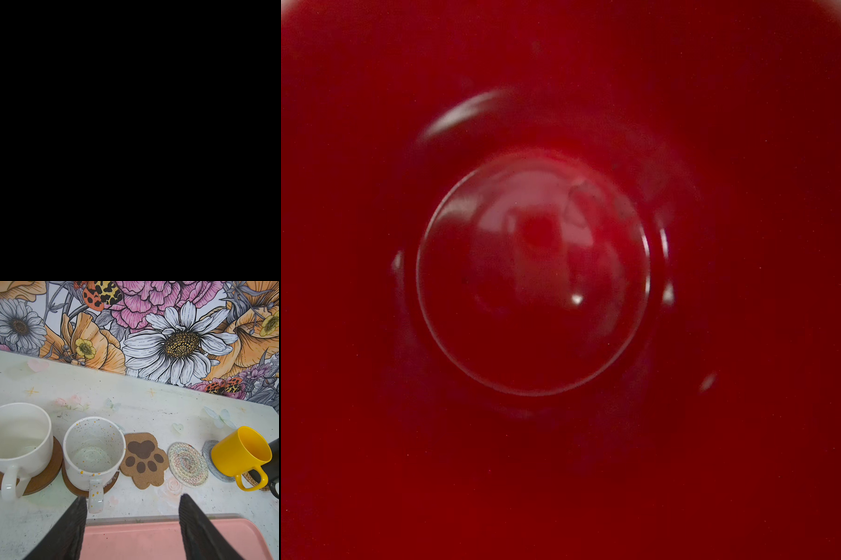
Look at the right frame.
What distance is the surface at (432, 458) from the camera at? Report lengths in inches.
2.7 inches.
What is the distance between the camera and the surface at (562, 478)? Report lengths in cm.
7.8 centimeters.
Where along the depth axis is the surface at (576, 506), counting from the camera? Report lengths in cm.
7.5 centimeters.
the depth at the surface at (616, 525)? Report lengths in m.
0.063 meters.
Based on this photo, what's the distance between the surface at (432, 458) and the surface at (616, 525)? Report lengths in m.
0.042 meters.
